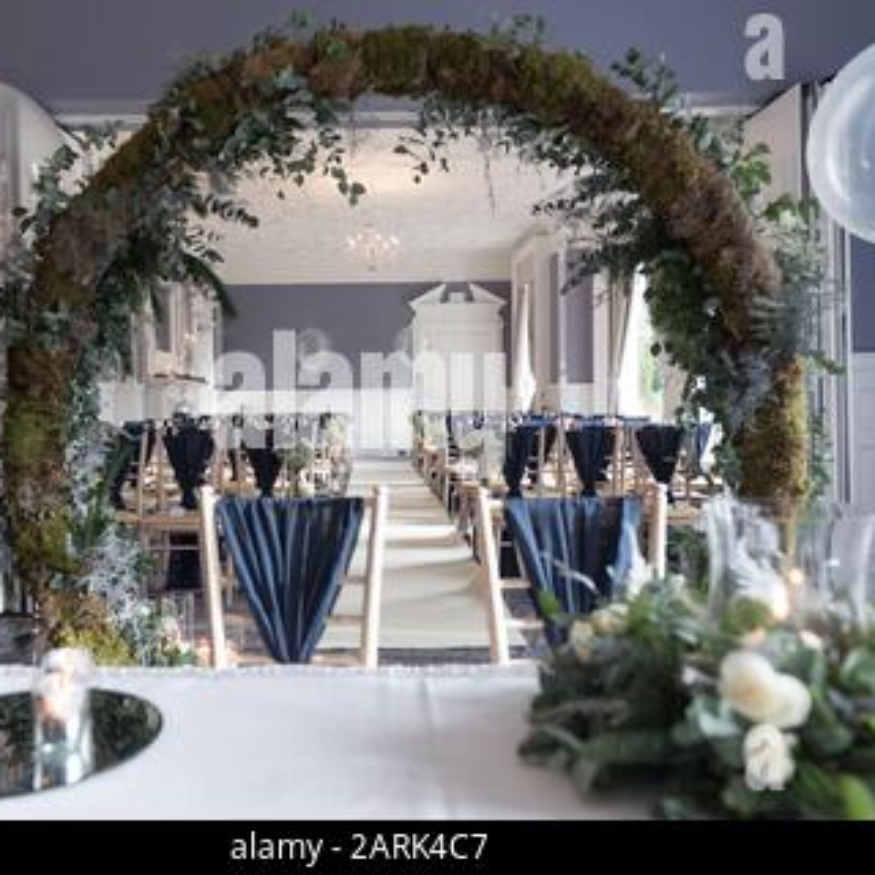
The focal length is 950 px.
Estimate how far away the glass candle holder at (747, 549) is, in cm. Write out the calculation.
Opposite edges: (717, 495), (784, 618)
True span ≈ 17.4 cm
Span in pixels = sqrt((784 - 717)^2 + (618 - 495)^2) = 140 px
Distance = focal length * true span / span in pixels = 950 * 17.4 / 140 = 118.1 cm
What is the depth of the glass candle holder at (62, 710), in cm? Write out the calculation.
Opposite edges: (62, 647), (63, 785)
True span ≈ 17.5 cm
Span in pixels = sqrt((63 - 62)^2 + (785 - 647)^2) = 138 px
Distance = focal length * true span / span in pixels = 950 * 17.5 / 138 = 120.5 cm
